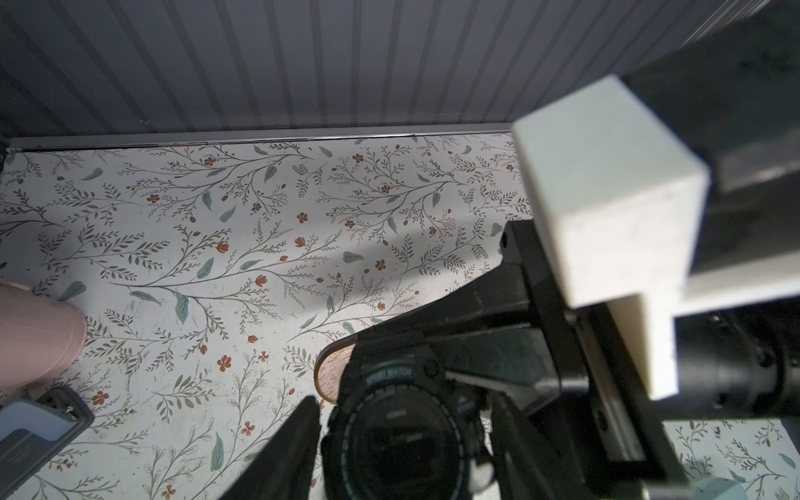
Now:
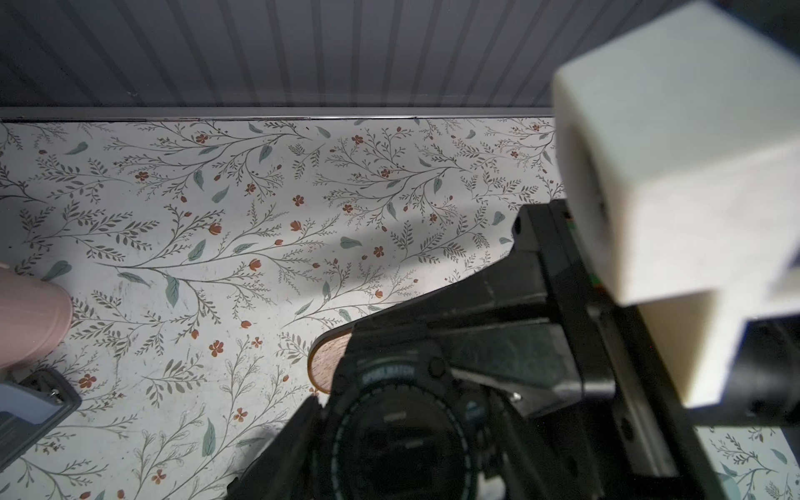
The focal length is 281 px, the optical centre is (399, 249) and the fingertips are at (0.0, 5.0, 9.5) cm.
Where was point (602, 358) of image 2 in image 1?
[577, 357]
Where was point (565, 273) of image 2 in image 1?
[545, 283]
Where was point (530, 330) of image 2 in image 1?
[513, 334]
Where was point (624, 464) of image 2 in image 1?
[601, 452]
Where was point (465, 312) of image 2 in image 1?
[457, 320]
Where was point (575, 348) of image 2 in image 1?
[553, 349]
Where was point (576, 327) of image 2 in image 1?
[554, 331]
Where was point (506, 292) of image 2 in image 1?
[492, 301]
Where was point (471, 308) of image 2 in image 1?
[463, 316]
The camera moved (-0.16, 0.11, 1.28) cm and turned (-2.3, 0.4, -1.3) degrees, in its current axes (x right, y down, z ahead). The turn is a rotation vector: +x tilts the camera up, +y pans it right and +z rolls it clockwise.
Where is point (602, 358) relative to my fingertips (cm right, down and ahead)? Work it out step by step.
Same point in image 1: (577, 357)
Lens distortion: small
Without the rotation = (577, 357) rotated by (2.3, -0.4, 1.3) degrees = (569, 348)
Parallax in x = 569 - 602 = -33 px
Pixels from centre = 569 - 399 = 170 px
Depth = (focal length * move right - pixels from centre * move ahead) / parallax = (281 * (-0.16) - 170 * 1.28) / (-33) = (-44.96 - 217.6) / (-33) = -262.56 / (-33) = 8.0 cm
Right of the camera ~ 5.8 cm
Down from the camera ~ 2.9 cm
From the fingertips = (right, down, depth) - fingertips = (5.8, 2.9, 8.0) - (0.0, 5.0, 9.5) = (5.8, -2.1, -1.5) cm
Between the fingers? no
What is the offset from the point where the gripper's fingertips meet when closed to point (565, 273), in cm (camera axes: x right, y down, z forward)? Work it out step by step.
Same point in image 1: (545, 283)
Lens distortion: small
Without the rotation = (545, 283) rotated by (2.3, -0.4, 1.3) degrees = (541, 275)
Parallax in x = 541 - 565 = -24 px
Pixels from centre = 541 - 399 = 142 px
Depth = (focal length * move right - pixels from centre * move ahead) / parallax = (281 * (-0.16) - 142 * 1.28) / (-24) = (-44.96 - 181.76) / (-24) = -226.72 / (-24) = 9.4 cm
Right of the camera = (x - centre x) * depth / focal length = (565 - 399) * 9.4 / 281 = 5.6 cm
Down from the camera = (y - centre y) * depth / focal length = (273 - 249) * 9.4 / 281 = 0.8 cm
From the fingertips = (right, down, depth) - fingertips = (5.6, 0.8, 9.4) - (0.0, 5.0, 9.5) = (5.6, -4.2, -0.1) cm
Between the fingers? no
